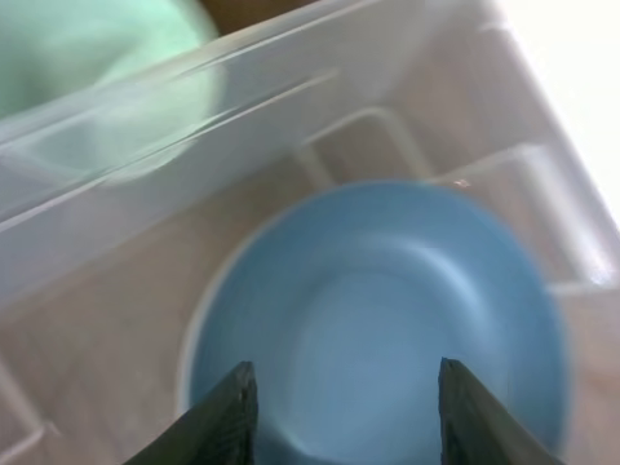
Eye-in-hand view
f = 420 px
Does the gap between the lens and the surface at 581,221 exceed 53 cm? (Y/N)
N

Would the surface at 420,397 be more than 20 cm from the camera in this shot? (Y/N)
Y

Looking at this photo, would you say the surface at 38,412 is nearer to the camera than the surface at 567,151? (Y/N)
Y

In terms of distance to the camera, which is greater: the surface at 437,122 or the surface at 167,18?
the surface at 437,122

